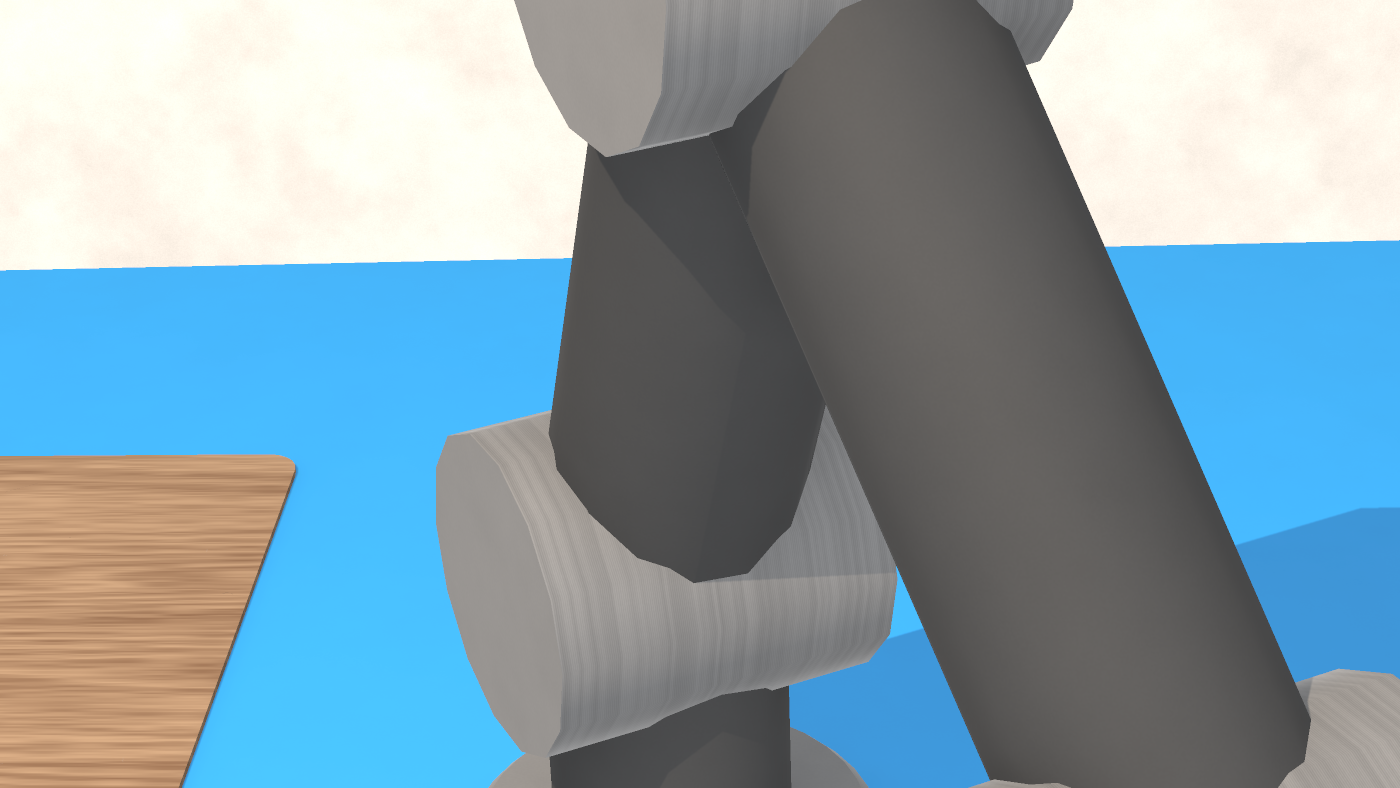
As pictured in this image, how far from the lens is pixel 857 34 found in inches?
27.20

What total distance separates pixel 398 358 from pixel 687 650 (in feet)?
1.742

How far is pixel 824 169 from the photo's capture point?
0.696m

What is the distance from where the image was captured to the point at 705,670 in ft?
2.910

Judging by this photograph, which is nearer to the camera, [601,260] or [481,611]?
[601,260]

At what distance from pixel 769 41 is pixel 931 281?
0.071 meters

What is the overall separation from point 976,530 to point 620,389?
157 millimetres

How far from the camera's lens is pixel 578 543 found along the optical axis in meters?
0.860

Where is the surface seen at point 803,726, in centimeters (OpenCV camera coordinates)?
(4.0, 12.9, 108.1)

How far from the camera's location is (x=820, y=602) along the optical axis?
0.892 meters

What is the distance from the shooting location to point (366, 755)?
1074 millimetres

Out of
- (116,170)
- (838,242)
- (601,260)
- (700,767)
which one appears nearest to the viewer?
(838,242)

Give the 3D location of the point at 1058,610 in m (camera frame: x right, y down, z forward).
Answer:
(0.089, 0.054, 0.693)

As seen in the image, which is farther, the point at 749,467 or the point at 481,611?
the point at 481,611

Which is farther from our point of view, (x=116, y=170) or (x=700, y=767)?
(x=116, y=170)

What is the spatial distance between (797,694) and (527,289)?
15.94 inches

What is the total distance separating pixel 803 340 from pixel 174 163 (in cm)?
91.5

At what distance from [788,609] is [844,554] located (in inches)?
1.00

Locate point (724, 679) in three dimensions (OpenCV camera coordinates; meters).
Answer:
(0.008, 0.091, 0.894)

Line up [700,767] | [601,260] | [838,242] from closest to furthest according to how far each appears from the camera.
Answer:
[838,242] → [601,260] → [700,767]

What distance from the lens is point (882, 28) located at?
692 mm

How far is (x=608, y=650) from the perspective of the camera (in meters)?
0.864

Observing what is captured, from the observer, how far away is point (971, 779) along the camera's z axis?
1.046 meters
